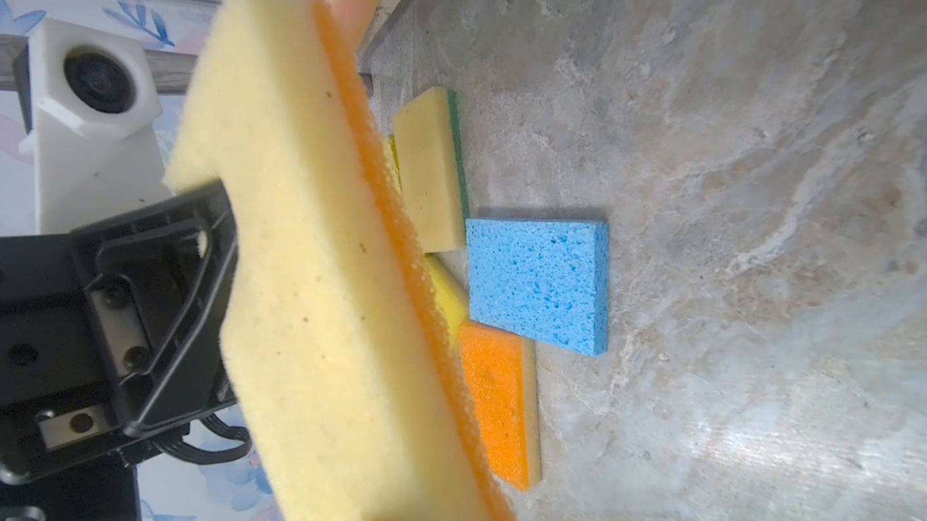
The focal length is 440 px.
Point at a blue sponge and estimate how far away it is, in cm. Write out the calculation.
Position in the image: (537, 264)
Edges: (535, 339), (538, 221)
Size in pixels = sqrt((538 - 535)^2 + (339 - 221)^2) = 118 px
Actual size: about 7.4 cm
Depth = focal length * actual size / size in pixels = 440 * 7.4 / 118 = 27.6 cm
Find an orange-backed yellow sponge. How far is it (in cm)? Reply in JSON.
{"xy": [498, 353], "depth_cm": 32.4}
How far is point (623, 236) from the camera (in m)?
0.247
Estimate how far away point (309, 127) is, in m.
0.081
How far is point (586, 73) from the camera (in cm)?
24.7
